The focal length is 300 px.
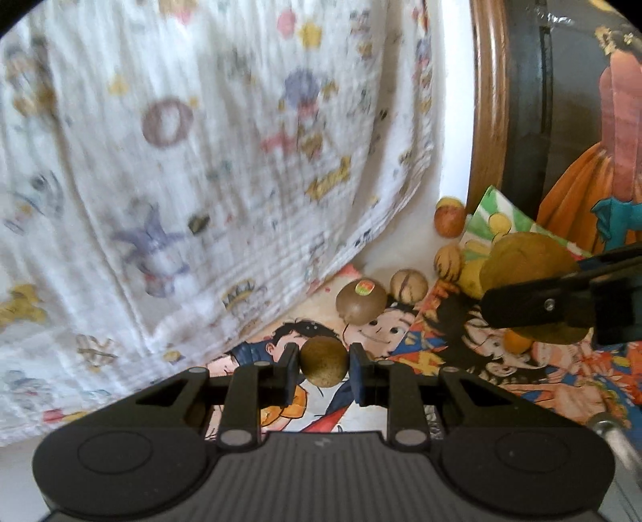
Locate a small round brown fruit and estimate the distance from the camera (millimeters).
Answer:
[324, 361], 140 millimeters

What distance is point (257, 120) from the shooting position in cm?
20.3

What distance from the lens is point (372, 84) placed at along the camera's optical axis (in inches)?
10.98

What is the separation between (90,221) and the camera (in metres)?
0.14

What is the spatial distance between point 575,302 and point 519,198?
0.81 meters

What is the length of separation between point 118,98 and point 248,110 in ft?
0.33

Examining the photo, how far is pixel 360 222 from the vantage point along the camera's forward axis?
388 mm

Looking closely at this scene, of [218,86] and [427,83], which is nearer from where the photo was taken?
[218,86]

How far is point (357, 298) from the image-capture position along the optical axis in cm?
32.8

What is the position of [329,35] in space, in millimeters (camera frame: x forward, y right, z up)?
(212, 6, 229)

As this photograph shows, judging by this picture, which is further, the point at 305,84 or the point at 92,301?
the point at 305,84

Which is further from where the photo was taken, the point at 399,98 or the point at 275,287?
the point at 399,98

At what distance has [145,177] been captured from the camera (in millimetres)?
159

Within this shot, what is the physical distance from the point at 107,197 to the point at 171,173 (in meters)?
0.05

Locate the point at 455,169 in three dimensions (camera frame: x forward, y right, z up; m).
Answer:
(0.590, 0.296, 0.246)

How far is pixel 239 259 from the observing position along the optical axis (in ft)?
0.79

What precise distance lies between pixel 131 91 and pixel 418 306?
0.38 m

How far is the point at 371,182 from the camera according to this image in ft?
1.24

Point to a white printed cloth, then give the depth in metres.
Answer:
[180, 160], 0.173 metres
